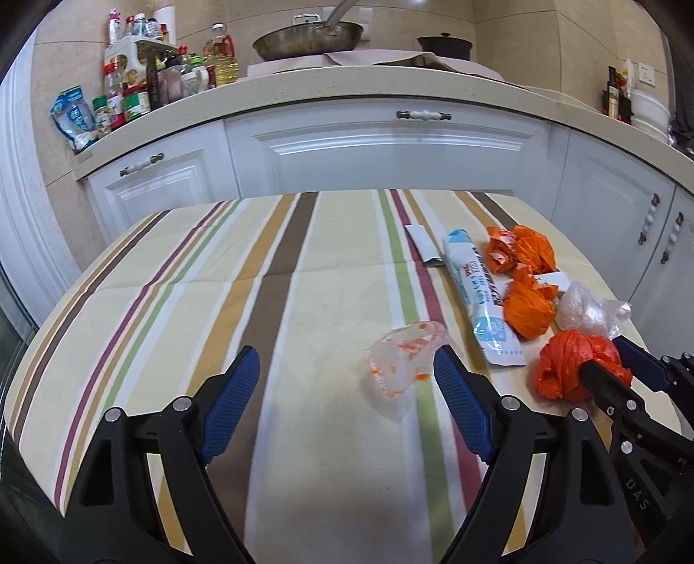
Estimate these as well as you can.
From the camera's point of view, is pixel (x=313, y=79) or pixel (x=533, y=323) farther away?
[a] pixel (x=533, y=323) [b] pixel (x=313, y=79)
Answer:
b
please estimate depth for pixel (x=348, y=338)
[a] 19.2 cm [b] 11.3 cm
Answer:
a
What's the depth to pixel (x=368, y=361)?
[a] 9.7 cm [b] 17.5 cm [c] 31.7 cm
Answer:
b
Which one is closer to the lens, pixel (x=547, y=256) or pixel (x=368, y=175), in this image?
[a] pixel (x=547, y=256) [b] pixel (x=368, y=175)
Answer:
a
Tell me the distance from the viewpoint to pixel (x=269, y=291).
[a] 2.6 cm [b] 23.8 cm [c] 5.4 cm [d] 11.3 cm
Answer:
b
